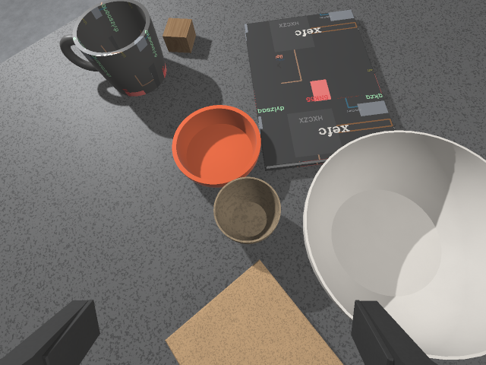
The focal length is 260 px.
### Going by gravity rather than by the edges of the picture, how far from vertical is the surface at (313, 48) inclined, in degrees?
Roughly 90 deg

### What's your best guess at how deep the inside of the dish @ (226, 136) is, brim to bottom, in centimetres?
Roughly 2 centimeters

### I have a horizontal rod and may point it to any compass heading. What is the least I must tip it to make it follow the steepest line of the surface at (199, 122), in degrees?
Roughly 78 deg

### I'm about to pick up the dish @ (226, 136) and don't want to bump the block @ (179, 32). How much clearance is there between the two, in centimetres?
Roughly 10 centimeters

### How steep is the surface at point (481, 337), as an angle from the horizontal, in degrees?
Roughly 79 deg

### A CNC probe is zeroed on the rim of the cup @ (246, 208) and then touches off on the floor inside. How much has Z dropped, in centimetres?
Roughly 4 centimeters

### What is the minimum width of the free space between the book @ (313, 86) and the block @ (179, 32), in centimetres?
Roughly 6 centimeters

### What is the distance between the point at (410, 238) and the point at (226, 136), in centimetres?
Roughly 20 centimeters

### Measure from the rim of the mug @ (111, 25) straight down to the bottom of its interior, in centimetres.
Roughly 6 centimeters

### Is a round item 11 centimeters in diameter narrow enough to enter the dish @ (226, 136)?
No

